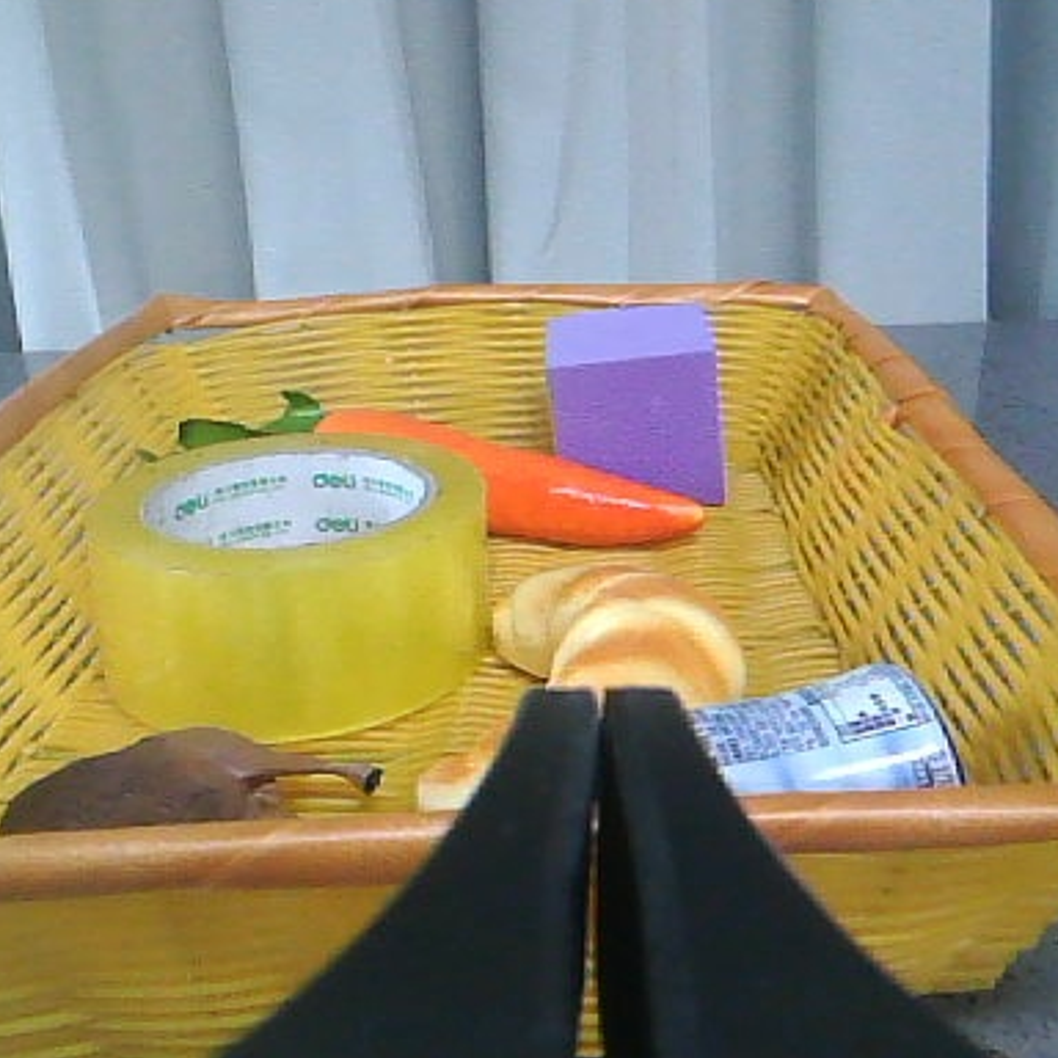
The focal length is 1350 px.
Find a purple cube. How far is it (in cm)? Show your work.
Pixel: (626, 370)
Edge pixels: (553, 414), (721, 401)
Apparent span = sqrt((721 - 553)^2 + (414 - 401)^2) = 169 px
Real span: about 5.8 cm
Distance = focal length * real span / apparent span = 1350 * 5.8 / 169 = 46.3 cm
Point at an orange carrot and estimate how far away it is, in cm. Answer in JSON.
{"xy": [546, 500], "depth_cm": 45.4}
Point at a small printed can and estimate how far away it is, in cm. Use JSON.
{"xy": [861, 728], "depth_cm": 26.2}
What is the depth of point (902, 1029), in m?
0.067
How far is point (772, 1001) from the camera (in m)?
0.069
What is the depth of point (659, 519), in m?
0.449
